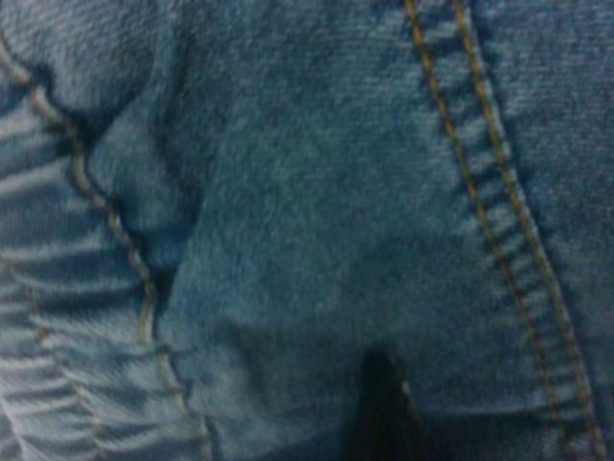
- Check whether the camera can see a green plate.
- No.
